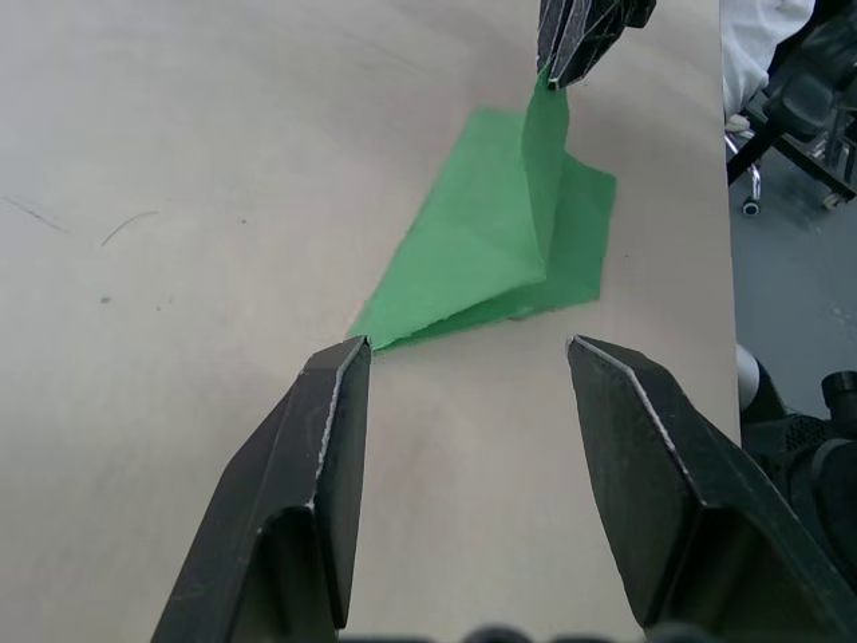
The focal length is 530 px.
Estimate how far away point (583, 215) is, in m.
0.217
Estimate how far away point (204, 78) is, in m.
0.197
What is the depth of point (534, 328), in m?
0.175
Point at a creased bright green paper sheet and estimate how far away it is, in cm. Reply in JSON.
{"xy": [504, 241], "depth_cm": 18.8}
